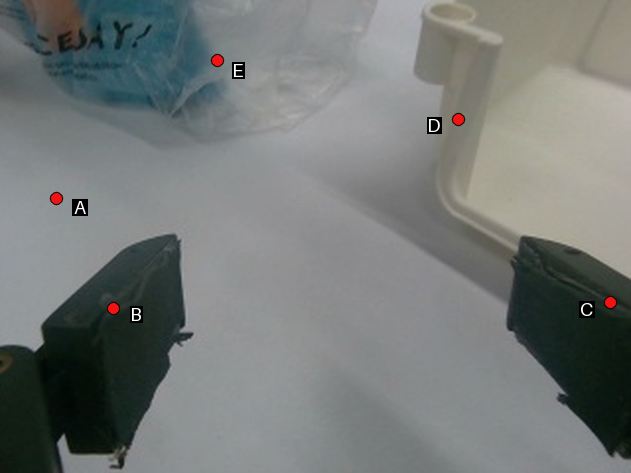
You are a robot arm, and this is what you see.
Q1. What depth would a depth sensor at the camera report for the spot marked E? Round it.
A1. 24 cm

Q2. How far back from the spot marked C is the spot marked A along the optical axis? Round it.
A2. 14 cm

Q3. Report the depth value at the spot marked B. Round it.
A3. 7 cm

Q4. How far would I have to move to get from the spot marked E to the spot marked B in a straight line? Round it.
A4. 21 cm

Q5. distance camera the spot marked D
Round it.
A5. 16 cm

